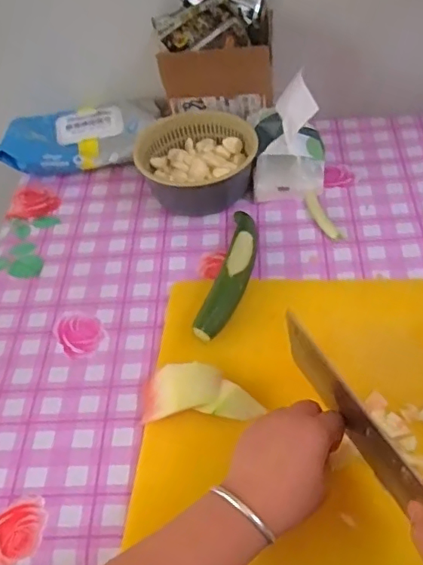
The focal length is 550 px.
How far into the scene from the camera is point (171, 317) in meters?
0.61

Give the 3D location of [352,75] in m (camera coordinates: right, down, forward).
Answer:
(0.220, -0.320, 0.867)

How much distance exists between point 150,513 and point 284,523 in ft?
0.46

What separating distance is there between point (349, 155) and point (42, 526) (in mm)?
610

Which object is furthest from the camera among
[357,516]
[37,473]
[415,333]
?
[415,333]

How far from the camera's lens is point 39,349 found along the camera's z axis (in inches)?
24.25

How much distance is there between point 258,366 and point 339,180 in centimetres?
31.8

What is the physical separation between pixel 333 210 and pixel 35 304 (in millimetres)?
390

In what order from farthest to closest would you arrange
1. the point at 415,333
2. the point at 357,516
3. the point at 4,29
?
the point at 4,29 → the point at 415,333 → the point at 357,516

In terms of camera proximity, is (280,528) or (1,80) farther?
(1,80)

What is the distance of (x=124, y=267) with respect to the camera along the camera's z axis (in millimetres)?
686

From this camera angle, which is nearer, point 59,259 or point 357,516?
point 357,516

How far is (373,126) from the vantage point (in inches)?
32.28

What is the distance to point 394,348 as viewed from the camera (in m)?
0.57

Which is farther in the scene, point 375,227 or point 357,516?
point 375,227

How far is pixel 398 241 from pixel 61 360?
41.9cm

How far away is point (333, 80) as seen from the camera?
0.88m

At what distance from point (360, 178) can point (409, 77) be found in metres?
0.22

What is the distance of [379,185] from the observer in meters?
0.73

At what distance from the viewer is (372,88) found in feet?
2.85

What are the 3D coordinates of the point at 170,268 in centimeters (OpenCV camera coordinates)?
(-4.9, -1.7, 67.6)

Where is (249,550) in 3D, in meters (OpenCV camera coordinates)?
(0.027, 0.192, 0.376)

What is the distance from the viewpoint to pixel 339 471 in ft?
1.49
